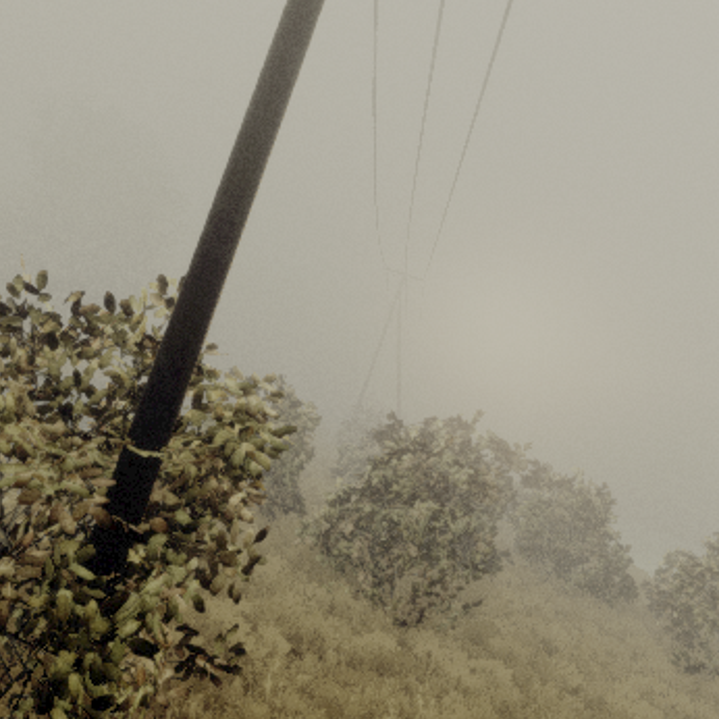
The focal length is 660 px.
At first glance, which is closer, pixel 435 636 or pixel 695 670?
pixel 435 636

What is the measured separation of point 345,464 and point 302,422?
23.5 feet

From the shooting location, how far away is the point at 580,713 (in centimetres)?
950

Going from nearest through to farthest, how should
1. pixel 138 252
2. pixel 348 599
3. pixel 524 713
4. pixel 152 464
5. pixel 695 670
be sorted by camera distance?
1. pixel 152 464
2. pixel 524 713
3. pixel 348 599
4. pixel 695 670
5. pixel 138 252

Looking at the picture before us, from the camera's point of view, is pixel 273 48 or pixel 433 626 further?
pixel 433 626

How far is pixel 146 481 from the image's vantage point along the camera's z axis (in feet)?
13.9

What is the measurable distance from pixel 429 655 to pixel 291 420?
6.20 metres

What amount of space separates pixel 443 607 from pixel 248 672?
5454 mm

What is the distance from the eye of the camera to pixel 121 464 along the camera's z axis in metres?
4.20

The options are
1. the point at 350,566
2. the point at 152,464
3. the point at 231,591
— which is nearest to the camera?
the point at 152,464

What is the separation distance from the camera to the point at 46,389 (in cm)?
478

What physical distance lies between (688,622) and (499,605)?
16.0ft

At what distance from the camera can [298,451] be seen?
48.8ft

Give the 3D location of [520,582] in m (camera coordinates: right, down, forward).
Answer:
(3.60, 5.09, 16.56)

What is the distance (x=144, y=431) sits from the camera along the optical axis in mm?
4184

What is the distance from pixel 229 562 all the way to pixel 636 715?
7.38 meters

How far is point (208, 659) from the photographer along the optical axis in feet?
19.9

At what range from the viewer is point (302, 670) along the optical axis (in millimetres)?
8187

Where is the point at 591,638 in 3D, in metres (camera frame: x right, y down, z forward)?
(3.95, 4.83, 12.77)

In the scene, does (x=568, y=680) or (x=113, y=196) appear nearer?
(x=568, y=680)
